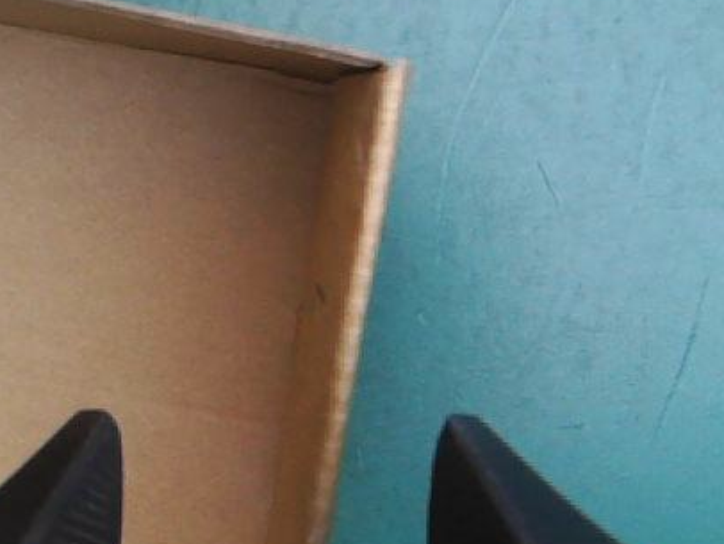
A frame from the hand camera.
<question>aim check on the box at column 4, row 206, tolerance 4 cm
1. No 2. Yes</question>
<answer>1. No</answer>
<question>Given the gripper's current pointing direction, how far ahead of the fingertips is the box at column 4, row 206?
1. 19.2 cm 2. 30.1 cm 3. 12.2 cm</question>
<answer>3. 12.2 cm</answer>
